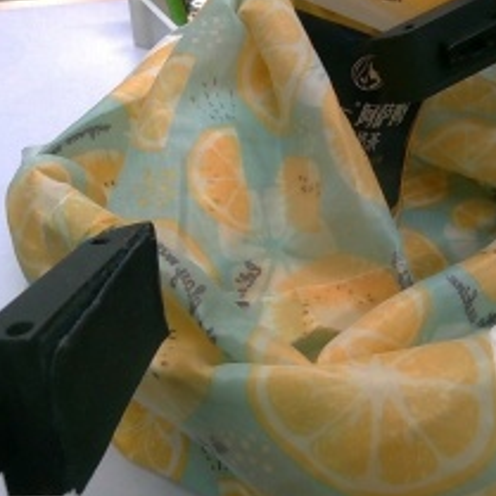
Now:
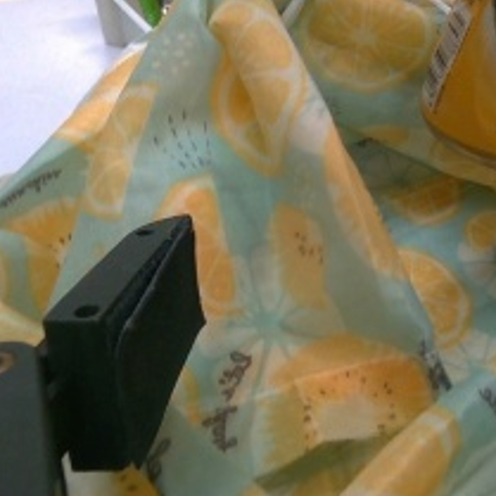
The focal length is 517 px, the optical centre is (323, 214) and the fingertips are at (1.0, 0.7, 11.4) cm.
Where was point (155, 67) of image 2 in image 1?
[194, 42]
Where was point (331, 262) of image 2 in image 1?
[325, 192]
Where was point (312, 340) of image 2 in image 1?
[309, 261]
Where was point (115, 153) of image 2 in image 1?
[160, 104]
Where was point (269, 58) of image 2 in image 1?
[283, 35]
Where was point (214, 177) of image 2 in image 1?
[236, 129]
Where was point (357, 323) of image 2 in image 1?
[346, 243]
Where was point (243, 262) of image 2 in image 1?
[256, 196]
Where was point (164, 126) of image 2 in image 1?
[199, 89]
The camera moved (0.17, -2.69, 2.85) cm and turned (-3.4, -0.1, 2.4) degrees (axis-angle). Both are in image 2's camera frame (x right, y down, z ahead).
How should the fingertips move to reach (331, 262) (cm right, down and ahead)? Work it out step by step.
Same point in image 1: (325, 192)
Lens distortion: small
Corrected for the turn = (325, 192) rotated by (3.4, 0.1, -2.4) degrees = (324, 161)
Disparity in y = 161 - 262 = -101 px
Pixels from centre = 161 - 214 = -53 px
Depth = (focal length * move down - pixels from centre * move ahead) / disparity = (517 * (-2.69) - (-53) * 2.85) / (-101) = (-1390.73 - (-151.05)) / (-101) = -1239.68 / (-101) = 12.3 cm
Right of the camera = (x - centre x) * depth / focal length = (331 - 323) * 12.3 / 517 = 0.2 cm
Down from the camera = (y - centre y) * depth / focal length = (262 - 214) * 12.3 / 517 = 1.1 cm
Offset = (right, down, depth) - fingertips = (0.2, 1.1, 12.3) - (1.0, 0.7, 11.4) = (-0.8, 0.4, 0.9) cm
Between the fingers? maybe
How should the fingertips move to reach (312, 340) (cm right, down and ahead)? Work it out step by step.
Same point in image 1: (309, 261)
Lens distortion: small
Corrected for the turn = (309, 261) rotated by (3.4, 0.1, -2.4) degrees = (311, 231)
Disparity in y = 231 - 340 = -109 px
Pixels from centre = 231 - 214 = 17 px
Depth = (focal length * move down - pixels from centre * move ahead) / disparity = (517 * (-2.69) - 17 * 2.85) / (-109) = (-1390.73 - 48.45) / (-109) = -1439.18 / (-109) = 13.2 cm
Right of the camera = (x - centre x) * depth / focal length = (312 - 323) * 13.2 / 517 = -0.3 cm
Down from the camera = (y - centre y) * depth / focal length = (340 - 214) * 13.2 / 517 = 3.2 cm
Offset = (right, down, depth) - fingertips = (-0.3, 3.2, 13.2) - (1.0, 0.7, 11.4) = (-1.3, 2.5, 1.8) cm
Between the fingers? no
